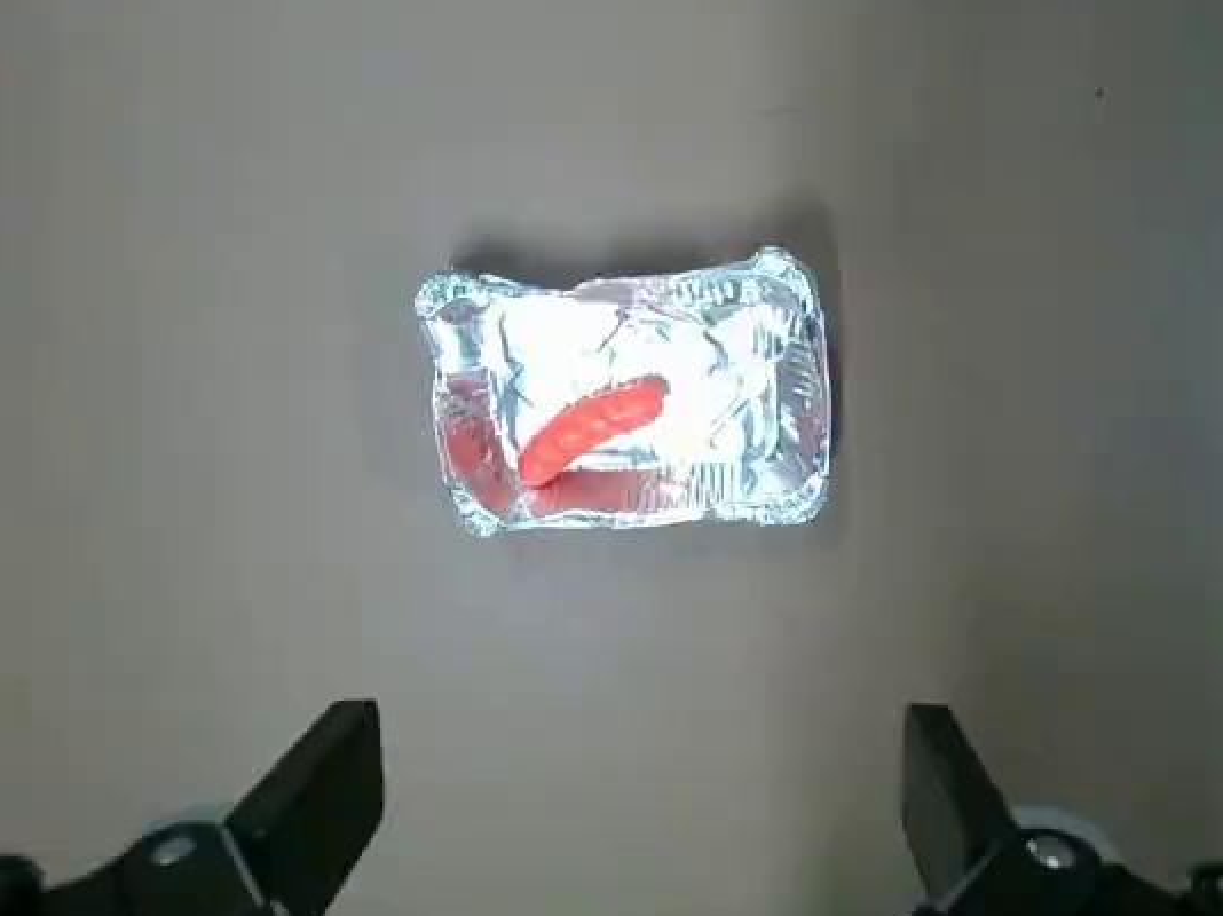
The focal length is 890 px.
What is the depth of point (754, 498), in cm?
53.5
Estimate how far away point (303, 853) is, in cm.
11.4
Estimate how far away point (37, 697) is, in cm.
59.9
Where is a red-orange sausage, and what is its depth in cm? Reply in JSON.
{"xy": [596, 417], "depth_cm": 53.2}
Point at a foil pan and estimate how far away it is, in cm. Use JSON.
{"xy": [734, 449], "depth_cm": 54.0}
